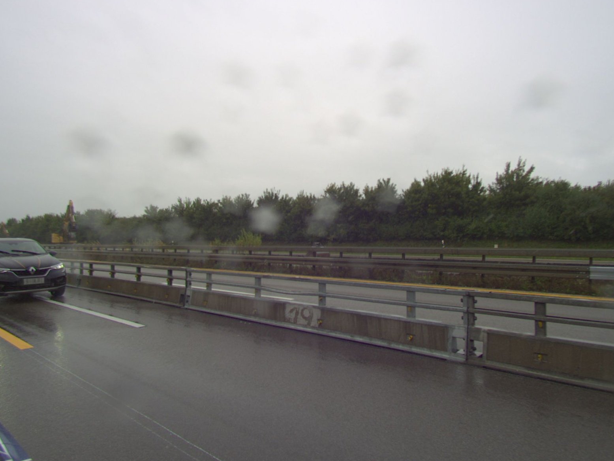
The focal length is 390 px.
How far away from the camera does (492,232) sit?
118 feet

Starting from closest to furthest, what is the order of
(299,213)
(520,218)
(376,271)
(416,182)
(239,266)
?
(376,271) < (239,266) < (520,218) < (416,182) < (299,213)

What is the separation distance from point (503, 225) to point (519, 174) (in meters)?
4.78

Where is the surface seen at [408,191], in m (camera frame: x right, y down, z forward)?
(10.61, -3.92, 41.54)

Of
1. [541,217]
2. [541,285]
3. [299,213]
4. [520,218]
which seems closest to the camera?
[541,285]

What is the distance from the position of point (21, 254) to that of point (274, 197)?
4480 centimetres

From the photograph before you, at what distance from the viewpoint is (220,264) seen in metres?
20.6

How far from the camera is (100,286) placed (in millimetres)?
11297

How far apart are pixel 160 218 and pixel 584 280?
71.2 m

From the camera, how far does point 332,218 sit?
45.9 metres

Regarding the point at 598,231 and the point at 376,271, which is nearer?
the point at 376,271

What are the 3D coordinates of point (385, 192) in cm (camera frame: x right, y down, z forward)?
(854, -399, 4303)

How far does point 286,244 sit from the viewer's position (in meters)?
52.0

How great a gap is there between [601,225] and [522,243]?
5621 mm

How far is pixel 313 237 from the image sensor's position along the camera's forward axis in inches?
1849

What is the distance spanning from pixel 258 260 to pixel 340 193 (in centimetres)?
3217

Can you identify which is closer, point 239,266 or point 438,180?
point 239,266

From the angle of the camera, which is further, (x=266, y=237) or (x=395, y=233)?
(x=266, y=237)

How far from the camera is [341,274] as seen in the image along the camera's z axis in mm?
15126

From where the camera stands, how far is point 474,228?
3568cm

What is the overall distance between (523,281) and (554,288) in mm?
962

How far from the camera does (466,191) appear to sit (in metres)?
37.5

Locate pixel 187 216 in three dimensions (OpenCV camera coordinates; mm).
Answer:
(-20292, -2322, 66493)
